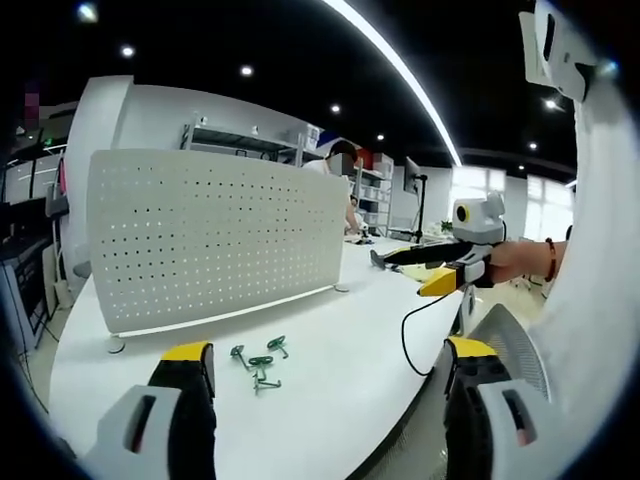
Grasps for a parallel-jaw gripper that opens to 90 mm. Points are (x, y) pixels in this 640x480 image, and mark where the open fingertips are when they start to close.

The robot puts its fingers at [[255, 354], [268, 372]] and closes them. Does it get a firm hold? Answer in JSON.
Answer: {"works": true}

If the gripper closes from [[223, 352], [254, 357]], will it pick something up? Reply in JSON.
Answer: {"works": true}

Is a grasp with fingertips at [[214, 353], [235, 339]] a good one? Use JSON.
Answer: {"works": false, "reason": "misses"}

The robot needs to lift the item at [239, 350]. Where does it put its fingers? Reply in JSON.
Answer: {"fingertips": [[226, 361], [247, 345]]}

